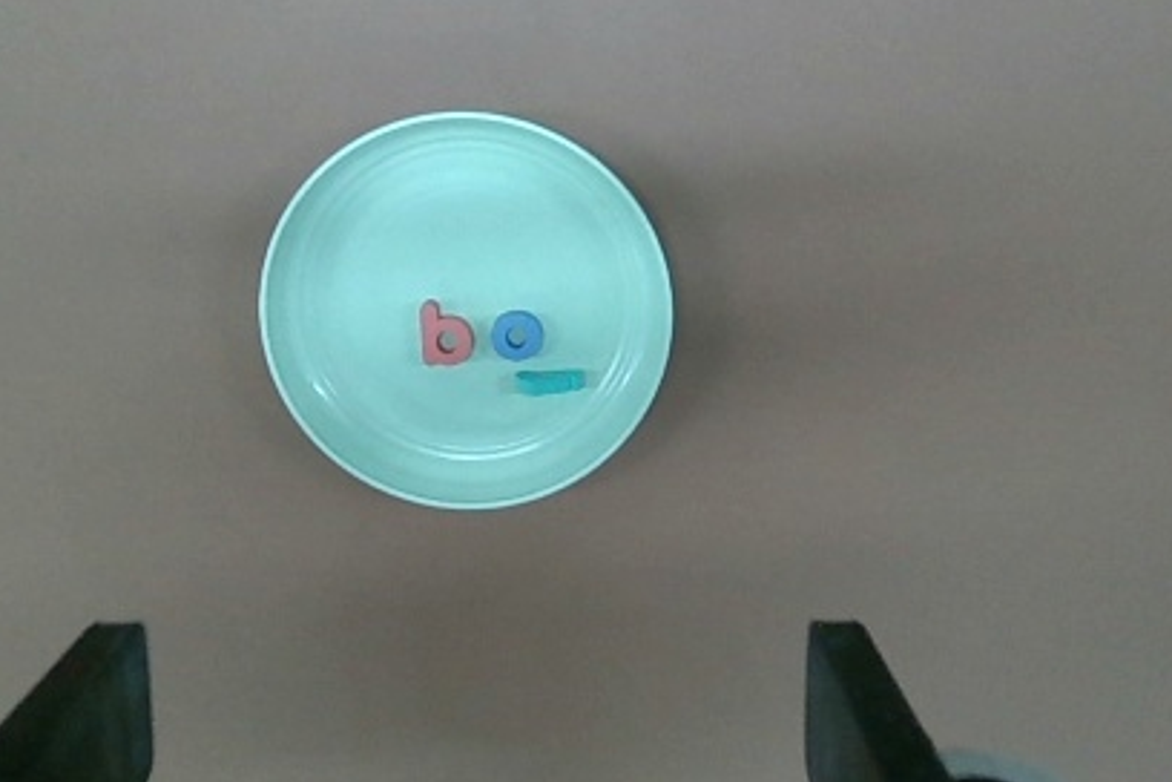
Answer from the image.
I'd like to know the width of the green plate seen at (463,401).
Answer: 0.198 m
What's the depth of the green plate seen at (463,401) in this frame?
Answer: 0.563 m
